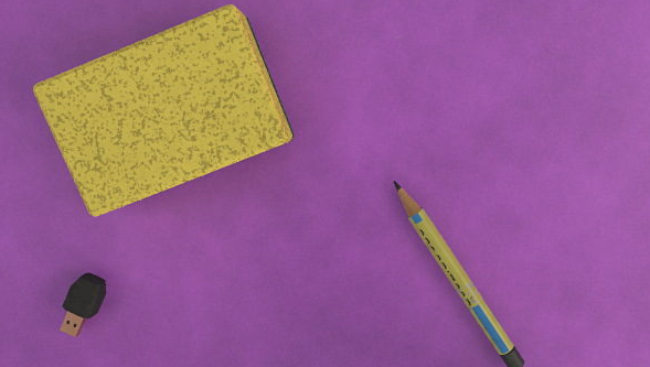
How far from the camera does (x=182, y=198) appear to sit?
0.912ft

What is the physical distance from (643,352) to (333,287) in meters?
0.152

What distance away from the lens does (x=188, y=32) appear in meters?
0.242

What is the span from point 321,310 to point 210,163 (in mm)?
89

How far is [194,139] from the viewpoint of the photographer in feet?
0.808

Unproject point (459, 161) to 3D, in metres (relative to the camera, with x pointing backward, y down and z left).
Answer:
(-0.268, -0.010, -0.062)

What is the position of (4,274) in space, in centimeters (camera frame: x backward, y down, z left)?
(-28.7, 4.4, 15.4)

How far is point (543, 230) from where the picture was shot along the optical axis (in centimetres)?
27.0

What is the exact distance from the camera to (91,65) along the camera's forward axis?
0.805ft

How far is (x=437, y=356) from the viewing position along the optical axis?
0.279m

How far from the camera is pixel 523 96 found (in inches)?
10.38

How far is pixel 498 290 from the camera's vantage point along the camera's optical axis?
0.274 metres
